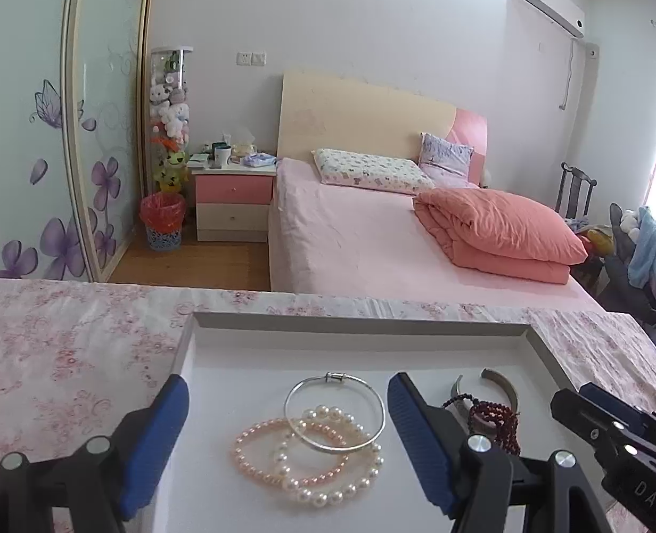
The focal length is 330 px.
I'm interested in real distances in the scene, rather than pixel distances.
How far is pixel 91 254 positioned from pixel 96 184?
0.340 meters

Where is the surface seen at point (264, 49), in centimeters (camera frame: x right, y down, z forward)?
(-33.4, -133.0, 164.9)

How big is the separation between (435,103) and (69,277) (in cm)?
232.2

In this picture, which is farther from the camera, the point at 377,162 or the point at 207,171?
the point at 377,162

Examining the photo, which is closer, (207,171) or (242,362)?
(242,362)

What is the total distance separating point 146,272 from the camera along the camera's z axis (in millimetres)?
1503

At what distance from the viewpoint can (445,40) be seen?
1.756 meters

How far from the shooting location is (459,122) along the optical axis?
2.023 meters

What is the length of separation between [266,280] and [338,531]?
1507 mm

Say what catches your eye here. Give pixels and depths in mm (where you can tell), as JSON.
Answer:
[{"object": "white pearl bracelet", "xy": [334, 496]}, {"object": "silver bangle", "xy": [334, 411]}, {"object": "pink pearl bracelet", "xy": [256, 464]}, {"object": "nightstand", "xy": [235, 199], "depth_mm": 1754}, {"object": "pink bed", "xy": [370, 248], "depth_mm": 1132}]

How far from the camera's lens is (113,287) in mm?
281

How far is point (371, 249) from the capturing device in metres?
1.125

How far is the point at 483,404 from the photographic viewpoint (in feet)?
0.710

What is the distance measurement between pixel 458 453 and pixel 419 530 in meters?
0.133

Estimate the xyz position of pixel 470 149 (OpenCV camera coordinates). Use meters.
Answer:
(1.025, -0.841, 2.073)

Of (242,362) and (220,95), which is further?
(220,95)

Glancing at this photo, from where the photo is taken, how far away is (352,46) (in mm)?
1726

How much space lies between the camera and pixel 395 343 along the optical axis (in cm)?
26.6
